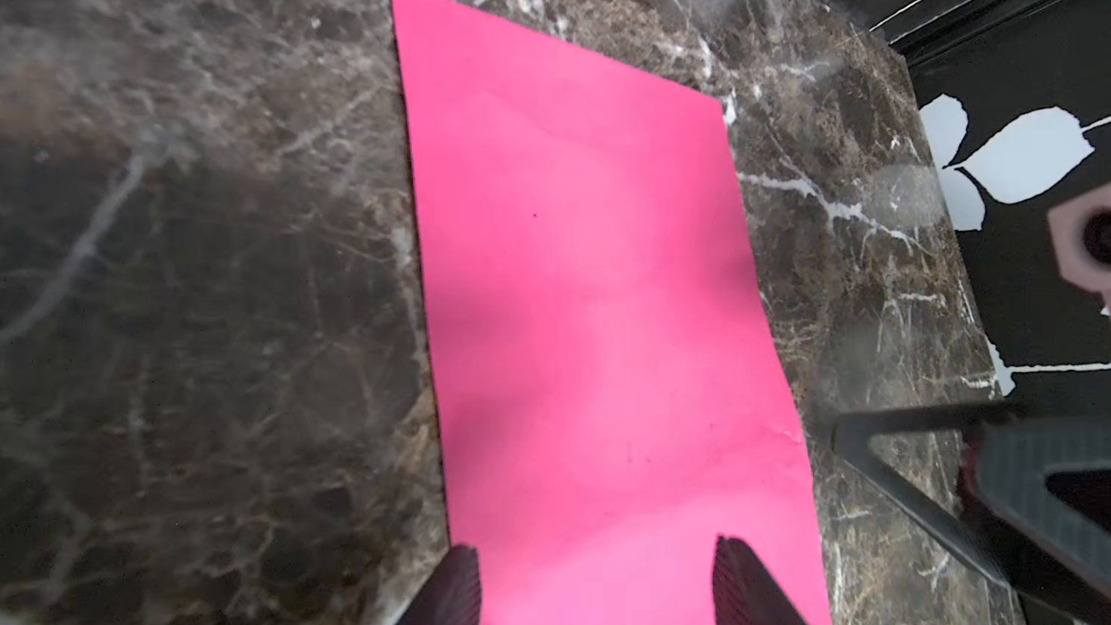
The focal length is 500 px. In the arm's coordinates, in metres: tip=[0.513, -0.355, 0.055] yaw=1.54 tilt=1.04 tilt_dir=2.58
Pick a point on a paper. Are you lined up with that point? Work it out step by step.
Paper: at (620, 425)
Spot straight below the gripper: (508, 547)
Gap right in the image ~ 0.036 m
Gap up in the image ~ 0.028 m
Image right, in the arm's axes = (cos(yaw), sin(yaw)) = (cos(1.54), sin(1.54)) = (0.031, 1.000)
Image up, in the arm's axes = (-sin(yaw), cos(yaw)) = (-1.000, 0.031)
Move = gap right * image right + gap up * image up = 0.036 * (0.031, 1.000) + 0.028 * (-1.000, 0.031) = (-0.027, 0.037) m
New position = tip + move = (0.513, -0.355) + (-0.027, 0.037) = (0.486, -0.318) m
Distance to move = sqrt((-0.027)**2 + 0.037**2) = 0.046 m
Lined up (within 0.02 m)? 0.046 >= 0.02, so no
